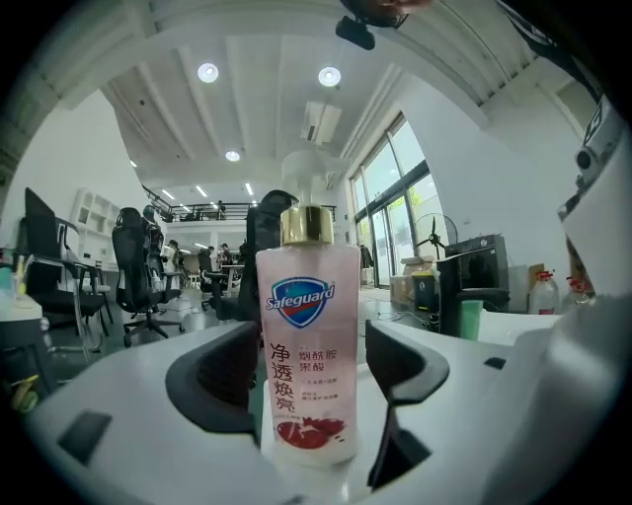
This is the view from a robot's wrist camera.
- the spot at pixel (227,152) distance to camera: 440.1 cm
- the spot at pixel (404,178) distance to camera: 327.4 cm
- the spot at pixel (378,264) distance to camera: 483.0 cm
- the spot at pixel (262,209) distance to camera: 80.8 cm
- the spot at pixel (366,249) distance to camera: 505.3 cm
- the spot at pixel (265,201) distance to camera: 86.8 cm
